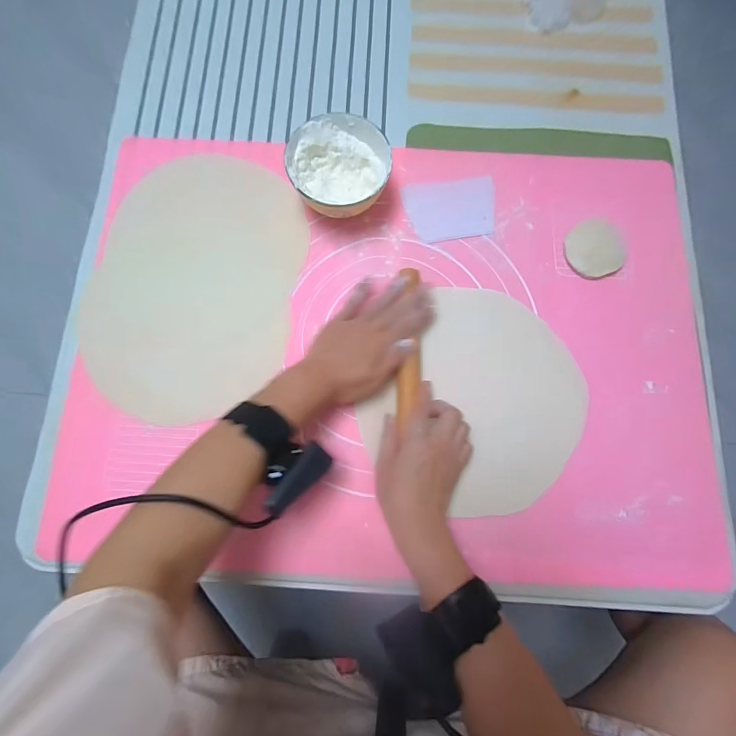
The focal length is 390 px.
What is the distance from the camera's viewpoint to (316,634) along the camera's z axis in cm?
83.3

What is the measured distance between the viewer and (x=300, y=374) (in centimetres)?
35.8

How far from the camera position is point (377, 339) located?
1.317ft

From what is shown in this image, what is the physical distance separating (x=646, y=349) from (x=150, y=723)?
53.9 cm

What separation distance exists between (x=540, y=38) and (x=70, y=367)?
75.6cm

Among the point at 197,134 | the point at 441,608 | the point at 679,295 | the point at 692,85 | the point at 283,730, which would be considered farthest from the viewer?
the point at 692,85

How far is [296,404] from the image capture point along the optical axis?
1.127 ft

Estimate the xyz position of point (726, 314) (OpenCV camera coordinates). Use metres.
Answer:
(0.891, -0.133, 0.976)

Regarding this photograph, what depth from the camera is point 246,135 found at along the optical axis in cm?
51.5

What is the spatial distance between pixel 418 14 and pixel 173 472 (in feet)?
2.19

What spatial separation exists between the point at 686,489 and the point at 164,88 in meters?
0.80

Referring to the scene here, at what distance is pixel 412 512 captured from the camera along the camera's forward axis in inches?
13.48

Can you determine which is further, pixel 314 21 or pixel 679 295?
pixel 314 21

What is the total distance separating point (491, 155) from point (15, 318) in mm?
1510

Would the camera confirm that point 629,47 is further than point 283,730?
Yes

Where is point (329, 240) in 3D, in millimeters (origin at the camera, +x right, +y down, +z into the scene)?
(-47, -156, 479)

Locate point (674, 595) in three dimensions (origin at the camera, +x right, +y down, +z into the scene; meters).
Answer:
(0.319, 0.237, 0.409)

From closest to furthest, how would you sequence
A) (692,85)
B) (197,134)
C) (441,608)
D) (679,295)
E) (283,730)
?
(441,608)
(283,730)
(679,295)
(197,134)
(692,85)

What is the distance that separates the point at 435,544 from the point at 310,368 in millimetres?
189

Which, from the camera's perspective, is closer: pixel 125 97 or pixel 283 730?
pixel 283 730

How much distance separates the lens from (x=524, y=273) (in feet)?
1.57

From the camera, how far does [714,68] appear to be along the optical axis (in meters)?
1.05

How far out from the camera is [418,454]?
1.182 ft
